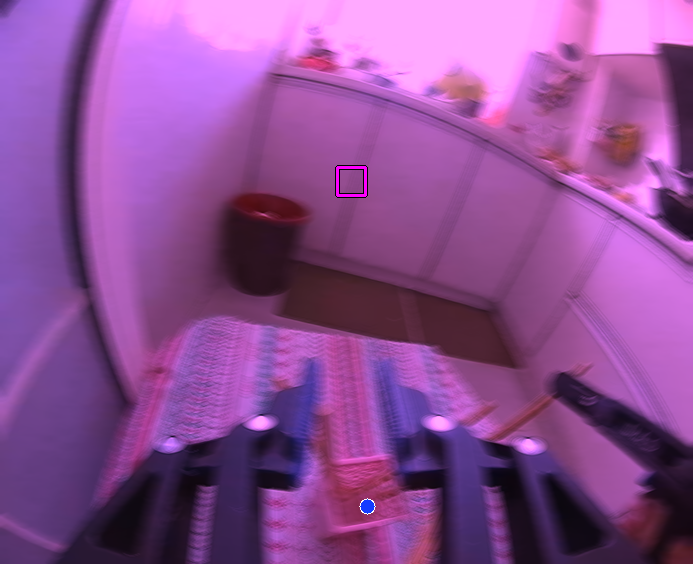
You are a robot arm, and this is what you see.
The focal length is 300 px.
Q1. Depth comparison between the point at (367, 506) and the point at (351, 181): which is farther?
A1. The point at (351, 181).

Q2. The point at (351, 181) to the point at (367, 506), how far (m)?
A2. 1.026 m.

